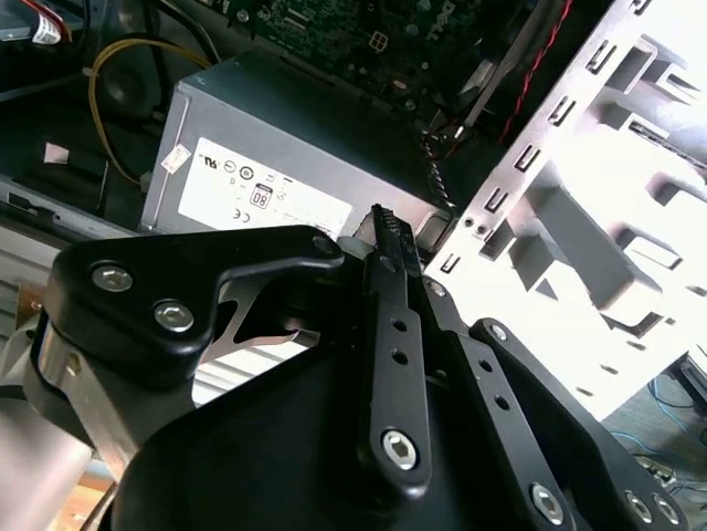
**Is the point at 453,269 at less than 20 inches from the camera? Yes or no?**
Yes

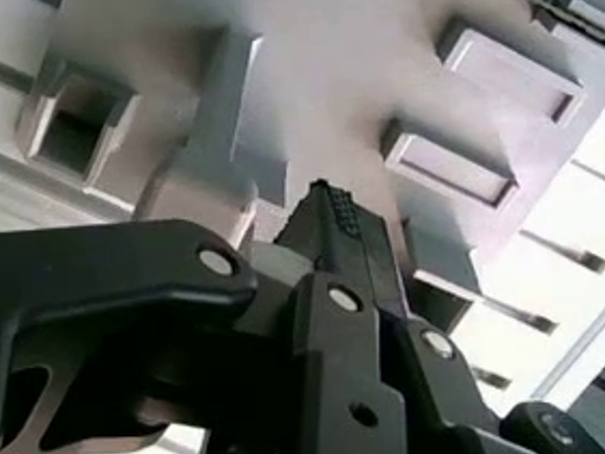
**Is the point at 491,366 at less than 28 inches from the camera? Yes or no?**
Yes

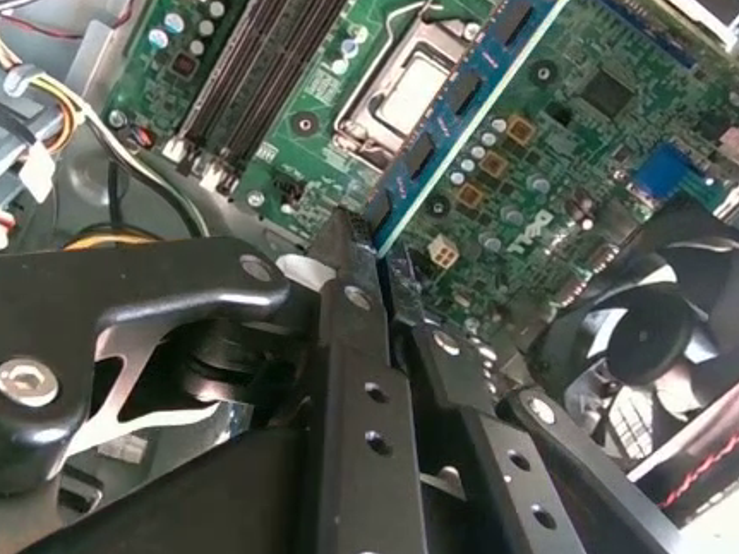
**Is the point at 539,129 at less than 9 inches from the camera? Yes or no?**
No

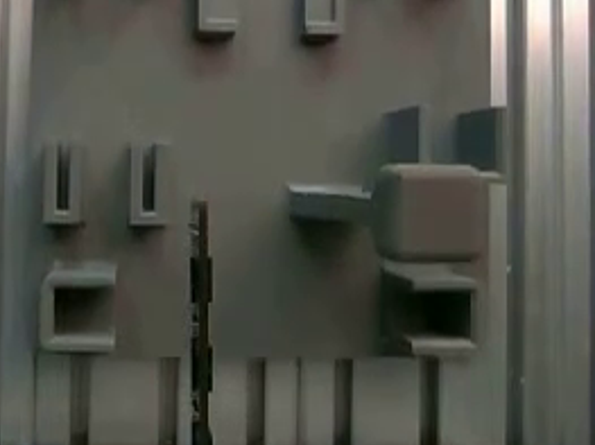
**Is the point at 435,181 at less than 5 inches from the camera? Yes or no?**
No

